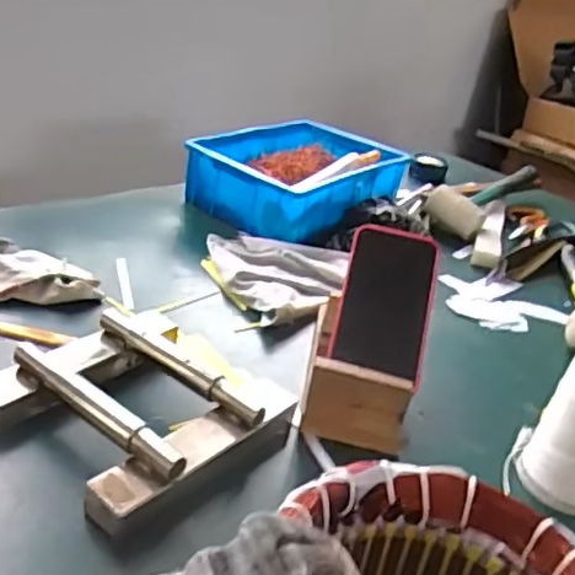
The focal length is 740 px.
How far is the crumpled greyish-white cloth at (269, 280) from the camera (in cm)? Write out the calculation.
Opposite edges: (207, 267), (341, 290)
Actual size ≈ 15.4 cm
Size in the image = √((341 - 207)² + (290 - 267)²) = 136 px
Distance from the camera = focal length · actual size / size in the image = 740 · 15.4 / 136 = 83.8 cm
